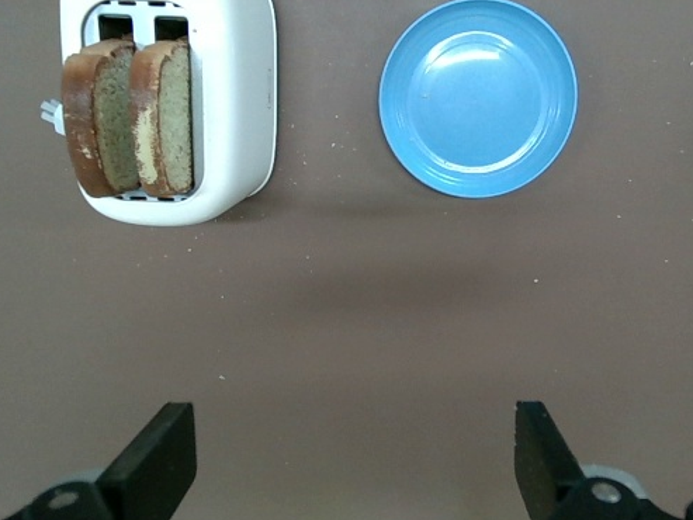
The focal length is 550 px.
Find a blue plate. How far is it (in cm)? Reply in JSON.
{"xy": [478, 82], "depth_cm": 55.5}
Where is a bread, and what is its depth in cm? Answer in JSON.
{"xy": [97, 73], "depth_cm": 34.9}
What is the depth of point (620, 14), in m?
0.549
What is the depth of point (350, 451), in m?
0.655
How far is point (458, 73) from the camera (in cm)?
55.3
